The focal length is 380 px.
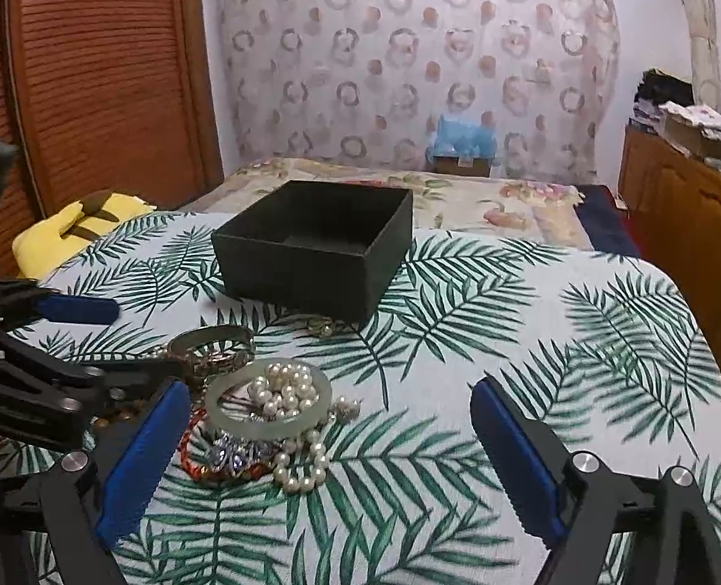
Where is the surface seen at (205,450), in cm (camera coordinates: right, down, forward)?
(-8.4, 8.8, 18.6)

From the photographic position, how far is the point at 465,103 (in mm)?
1877

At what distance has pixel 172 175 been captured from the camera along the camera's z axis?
1216 millimetres

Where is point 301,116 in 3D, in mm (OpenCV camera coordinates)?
(-340, -1047, 2094)

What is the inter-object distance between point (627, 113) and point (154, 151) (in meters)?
2.36

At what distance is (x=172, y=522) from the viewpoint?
14.8 centimetres

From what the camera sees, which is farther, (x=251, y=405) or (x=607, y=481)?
(x=251, y=405)

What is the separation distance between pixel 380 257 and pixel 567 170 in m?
2.08

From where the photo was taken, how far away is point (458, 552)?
0.454ft

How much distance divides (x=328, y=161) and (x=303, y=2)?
3.286 feet

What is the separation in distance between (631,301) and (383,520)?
271 millimetres

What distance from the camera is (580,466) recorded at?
68 millimetres

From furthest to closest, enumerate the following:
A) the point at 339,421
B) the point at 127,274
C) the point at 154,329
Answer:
1. the point at 127,274
2. the point at 154,329
3. the point at 339,421

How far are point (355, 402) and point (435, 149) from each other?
2.00 metres

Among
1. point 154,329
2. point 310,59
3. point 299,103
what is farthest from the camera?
point 299,103

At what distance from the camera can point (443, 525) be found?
5.92 inches

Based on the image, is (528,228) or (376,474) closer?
(376,474)

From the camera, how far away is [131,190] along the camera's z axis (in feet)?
3.36

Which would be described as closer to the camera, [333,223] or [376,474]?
[376,474]

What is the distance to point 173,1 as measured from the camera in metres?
0.96

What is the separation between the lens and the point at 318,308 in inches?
10.95

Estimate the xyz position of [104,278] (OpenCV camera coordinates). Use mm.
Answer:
(-273, -13, 343)

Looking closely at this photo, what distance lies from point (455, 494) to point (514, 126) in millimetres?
2128
